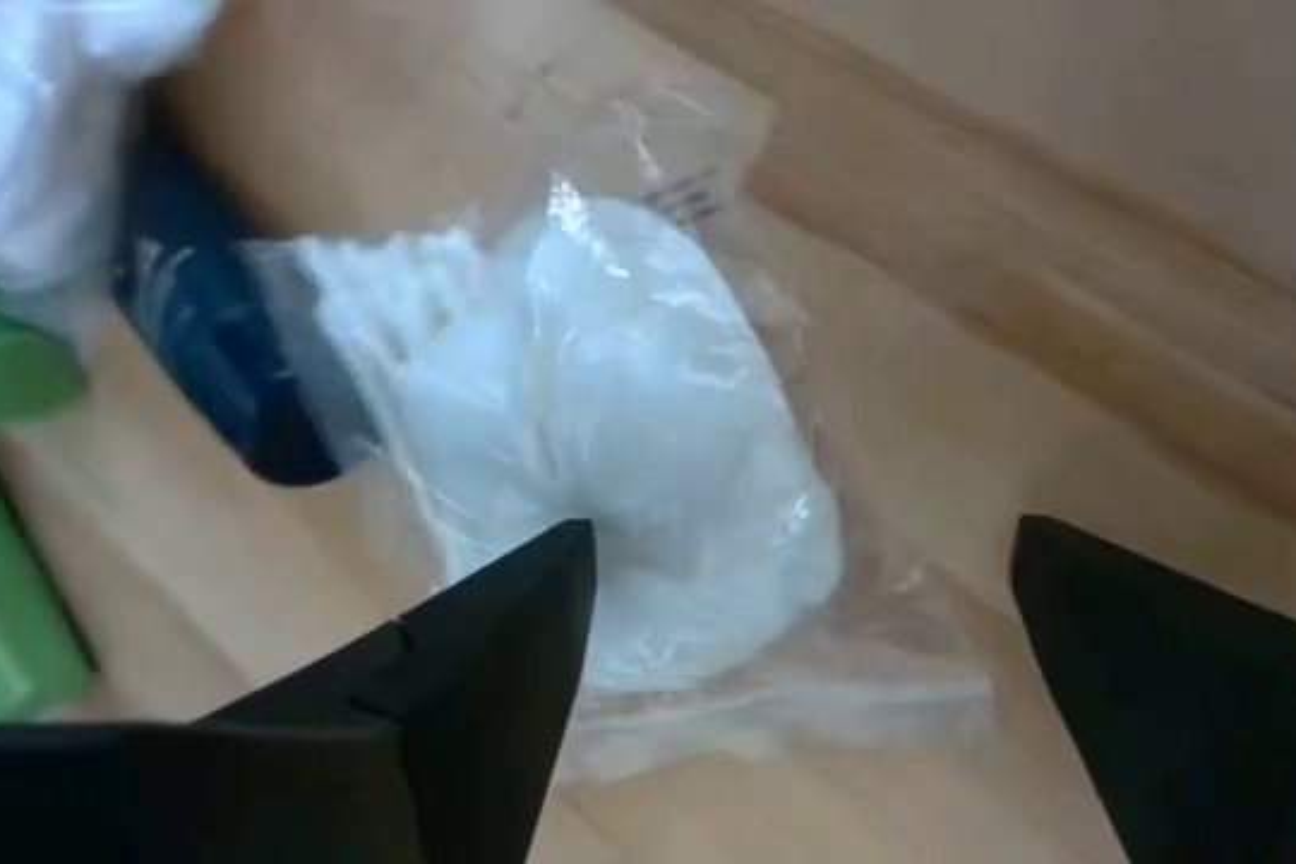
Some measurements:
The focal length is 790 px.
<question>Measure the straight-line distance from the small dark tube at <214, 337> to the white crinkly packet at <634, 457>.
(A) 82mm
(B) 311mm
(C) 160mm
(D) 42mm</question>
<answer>(A) 82mm</answer>
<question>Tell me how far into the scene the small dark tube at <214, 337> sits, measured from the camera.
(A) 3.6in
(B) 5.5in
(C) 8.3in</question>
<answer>(B) 5.5in</answer>
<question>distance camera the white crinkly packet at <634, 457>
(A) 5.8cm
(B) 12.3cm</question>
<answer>(B) 12.3cm</answer>
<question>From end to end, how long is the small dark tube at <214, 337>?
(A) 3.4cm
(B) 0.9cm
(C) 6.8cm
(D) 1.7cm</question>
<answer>(C) 6.8cm</answer>
